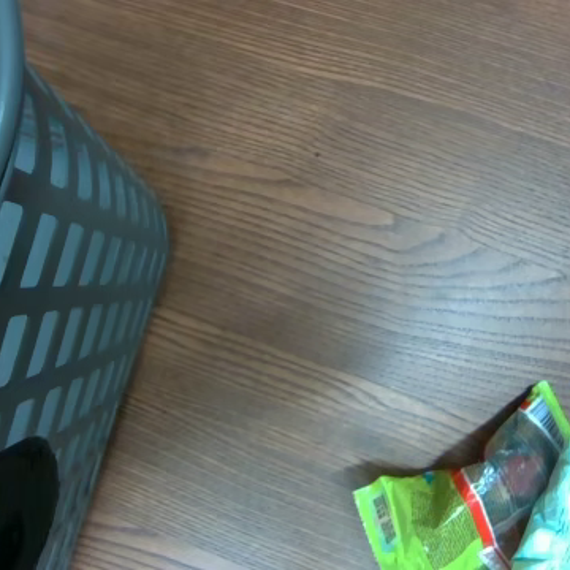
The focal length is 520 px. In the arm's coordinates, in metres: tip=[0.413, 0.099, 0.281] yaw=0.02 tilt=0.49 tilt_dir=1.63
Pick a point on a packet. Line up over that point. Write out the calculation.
Packet: at (442, 516)
Going straight down, the gripper lands at: (326, 347)
Offset right in the image ≈ 0.077 m
Offset up in the image ≈ -0.105 m
Image right, in the arm's axes = (cos(yaw), sin(yaw)) = (cos(0.02), sin(0.02)) = (1.000, 0.020)
Image up, in the arm's axes = (-sin(yaw), cos(yaw)) = (-0.020, 1.000)
Move = offset right × image right + offset up × image up = 0.077 × (1.000, 0.020) + (-0.105) × (-0.020, 1.000) = (0.079, -0.103) m
Target = tip + move = (0.413, 0.099) + (0.079, -0.103) = (0.492, -0.004) m
Length of the move = √(0.079² + (-0.103)²) = 0.130 m
Lined up already (within 0.02 m)? 0.130 ≥ 0.02, so no
